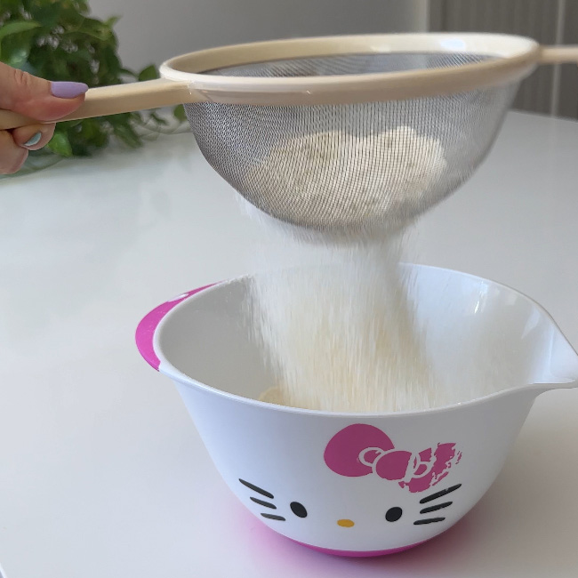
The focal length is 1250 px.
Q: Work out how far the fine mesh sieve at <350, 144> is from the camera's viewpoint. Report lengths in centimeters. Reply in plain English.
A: From the viewpoint of this photo, the fine mesh sieve at <350, 144> is 63.8 cm away.
